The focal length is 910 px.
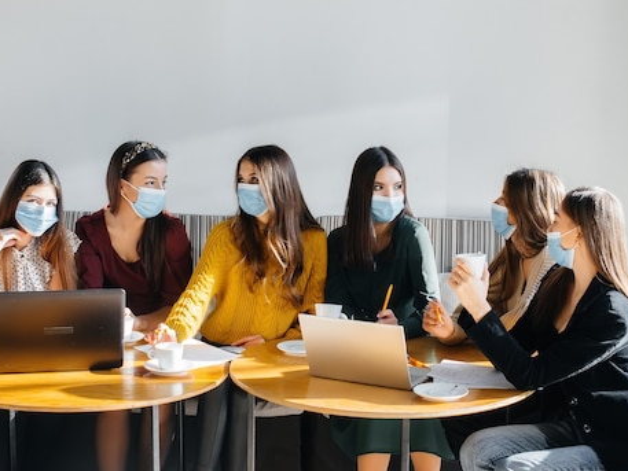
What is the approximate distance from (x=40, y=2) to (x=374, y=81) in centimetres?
150

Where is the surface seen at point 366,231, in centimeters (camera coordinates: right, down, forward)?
(17, -1, 302)

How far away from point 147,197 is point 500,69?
185 centimetres

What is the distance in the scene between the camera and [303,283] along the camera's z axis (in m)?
3.02

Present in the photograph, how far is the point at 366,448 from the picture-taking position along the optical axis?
2688mm

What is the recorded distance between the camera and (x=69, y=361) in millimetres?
2372

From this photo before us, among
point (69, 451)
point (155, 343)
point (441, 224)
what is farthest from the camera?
point (441, 224)

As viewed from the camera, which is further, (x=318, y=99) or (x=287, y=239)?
(x=318, y=99)

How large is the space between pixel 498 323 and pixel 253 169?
3.28 feet

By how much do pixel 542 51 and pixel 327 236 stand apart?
152cm

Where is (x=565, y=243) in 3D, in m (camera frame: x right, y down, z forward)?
(0.65, 0.02, 2.39)

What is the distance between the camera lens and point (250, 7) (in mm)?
3989

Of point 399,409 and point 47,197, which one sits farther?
point 47,197

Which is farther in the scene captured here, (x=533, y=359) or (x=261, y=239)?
(x=261, y=239)

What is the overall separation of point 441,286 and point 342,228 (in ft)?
2.45

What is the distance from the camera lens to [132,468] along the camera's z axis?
10.1 ft

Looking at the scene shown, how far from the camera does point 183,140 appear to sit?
4033mm

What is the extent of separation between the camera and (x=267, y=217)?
300 centimetres

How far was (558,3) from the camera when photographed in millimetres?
4079

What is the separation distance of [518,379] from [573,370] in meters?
0.13

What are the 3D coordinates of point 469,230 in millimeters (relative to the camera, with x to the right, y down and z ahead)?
(646, -23, 3823)

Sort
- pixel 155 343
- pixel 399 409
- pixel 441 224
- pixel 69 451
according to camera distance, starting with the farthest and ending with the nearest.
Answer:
pixel 441 224
pixel 69 451
pixel 155 343
pixel 399 409

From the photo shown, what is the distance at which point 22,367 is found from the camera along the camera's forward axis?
2343mm
